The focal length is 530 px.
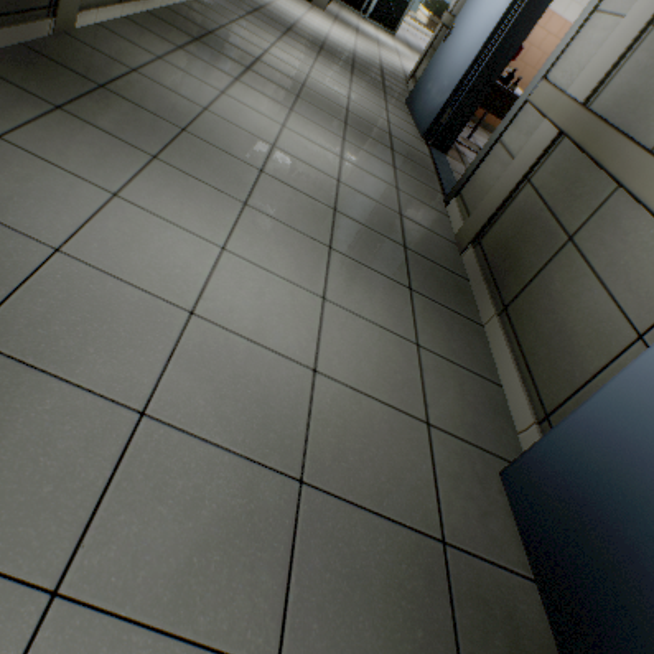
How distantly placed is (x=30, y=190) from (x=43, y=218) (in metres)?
0.17

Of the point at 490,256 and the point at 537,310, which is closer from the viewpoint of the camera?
the point at 537,310

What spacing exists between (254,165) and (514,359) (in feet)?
5.92

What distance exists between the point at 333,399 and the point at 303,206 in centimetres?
145

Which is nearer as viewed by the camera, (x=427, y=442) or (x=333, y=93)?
(x=427, y=442)

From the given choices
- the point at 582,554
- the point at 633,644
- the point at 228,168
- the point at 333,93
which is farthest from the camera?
the point at 333,93

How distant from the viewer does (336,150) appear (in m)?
4.07

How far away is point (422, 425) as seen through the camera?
207 centimetres

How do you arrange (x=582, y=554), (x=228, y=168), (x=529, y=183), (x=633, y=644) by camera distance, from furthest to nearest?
(x=529, y=183) > (x=228, y=168) > (x=582, y=554) > (x=633, y=644)

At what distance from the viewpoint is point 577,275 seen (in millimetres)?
2509

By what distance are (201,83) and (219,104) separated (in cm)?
31

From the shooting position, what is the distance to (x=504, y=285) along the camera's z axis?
305 cm

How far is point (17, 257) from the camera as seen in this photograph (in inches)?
63.8

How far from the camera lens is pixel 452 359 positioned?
8.42 feet

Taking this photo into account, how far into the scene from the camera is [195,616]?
1.16 m

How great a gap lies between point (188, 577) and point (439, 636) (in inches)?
27.4

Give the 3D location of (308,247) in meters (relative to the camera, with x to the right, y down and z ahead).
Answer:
(-0.10, -0.41, 2.66)

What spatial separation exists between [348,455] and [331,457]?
0.23 feet

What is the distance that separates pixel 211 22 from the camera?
517 cm

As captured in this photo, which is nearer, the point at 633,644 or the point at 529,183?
the point at 633,644

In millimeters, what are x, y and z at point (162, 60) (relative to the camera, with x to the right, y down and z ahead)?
(-1187, -1919, 3629)

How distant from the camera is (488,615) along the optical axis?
1.58 metres

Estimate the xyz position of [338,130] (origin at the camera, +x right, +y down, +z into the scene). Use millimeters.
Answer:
(90, -1706, 4506)
